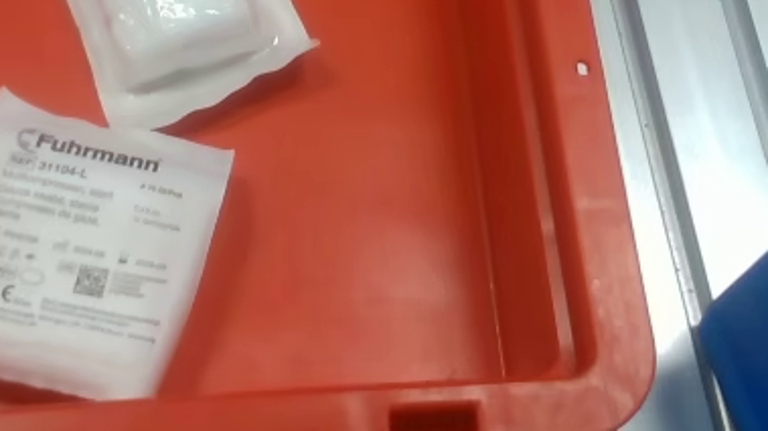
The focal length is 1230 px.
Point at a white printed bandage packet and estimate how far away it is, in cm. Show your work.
Position in the image: (67, 260)
Endpoints: (32, 385), (103, 127)
Span in pixels = √((103 − 32)² + (385 − 127)²) = 268 px
Actual span ≈ 7.7 cm
Distance = focal length × actual span / span in pixels = 1230 × 7.7 / 268 = 35.3 cm
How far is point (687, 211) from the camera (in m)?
0.406
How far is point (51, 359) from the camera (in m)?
0.336
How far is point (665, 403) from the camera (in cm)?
37.7
